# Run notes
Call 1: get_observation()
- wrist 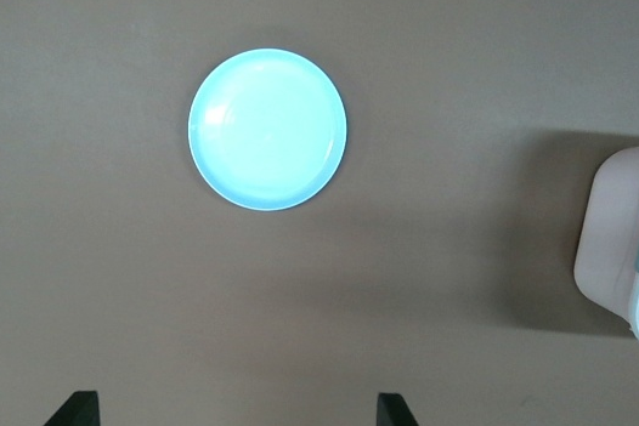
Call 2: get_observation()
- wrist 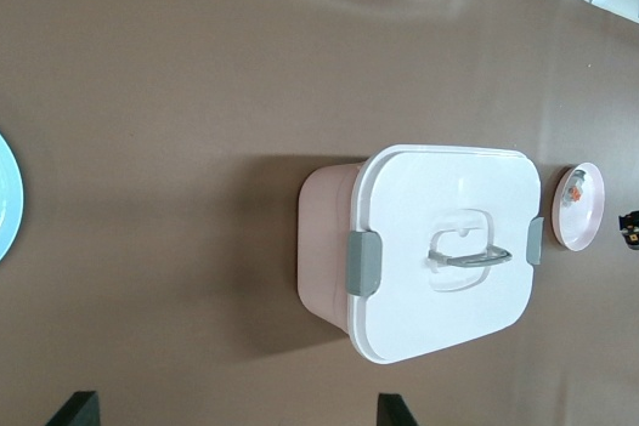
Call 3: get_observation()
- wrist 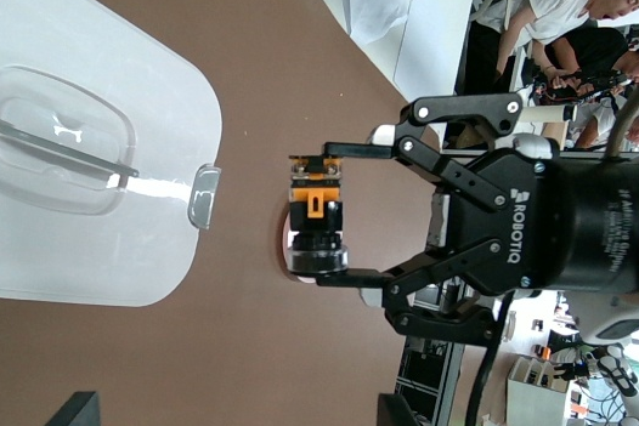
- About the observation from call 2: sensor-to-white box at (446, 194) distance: 21 inches
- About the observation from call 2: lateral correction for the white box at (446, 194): Right
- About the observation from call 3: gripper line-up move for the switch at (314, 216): 1 inch to the right, 3 inches up
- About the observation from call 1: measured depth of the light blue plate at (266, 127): 22 inches
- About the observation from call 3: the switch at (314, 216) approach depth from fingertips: 3 inches
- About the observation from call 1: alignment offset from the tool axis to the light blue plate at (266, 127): 0 inches to the right, 6 inches up
